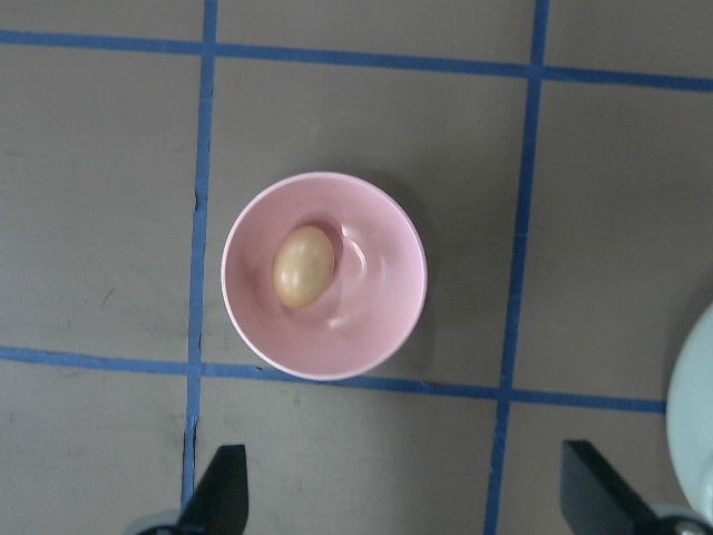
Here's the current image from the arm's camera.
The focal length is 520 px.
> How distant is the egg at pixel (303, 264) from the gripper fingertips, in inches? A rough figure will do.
Around 8 inches, I'd say.
